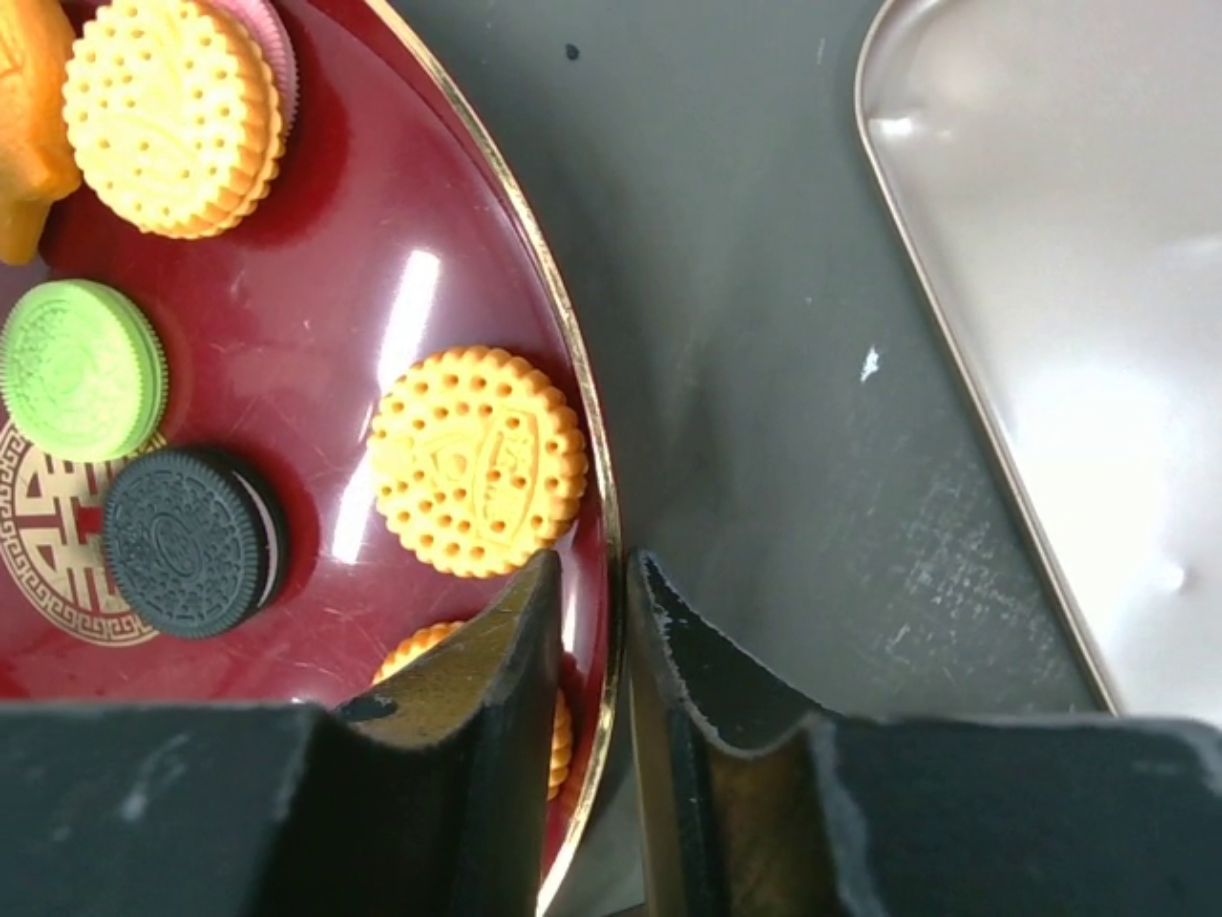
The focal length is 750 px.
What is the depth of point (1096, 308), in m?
0.13
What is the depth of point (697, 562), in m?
0.16
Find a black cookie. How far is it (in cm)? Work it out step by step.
Pixel: (193, 524)
Edge pixels: (193, 449), (193, 637)
Span in pixels = 637 - 449 = 188 px
Real span ≈ 4.5 cm
Depth = focal length * real span / span in pixels = 750 * 4.5 / 188 = 18.0 cm
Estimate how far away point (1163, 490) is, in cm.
13.3
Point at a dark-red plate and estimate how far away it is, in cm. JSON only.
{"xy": [392, 249], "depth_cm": 15.9}
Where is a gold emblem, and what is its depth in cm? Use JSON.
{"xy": [52, 562], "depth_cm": 20.1}
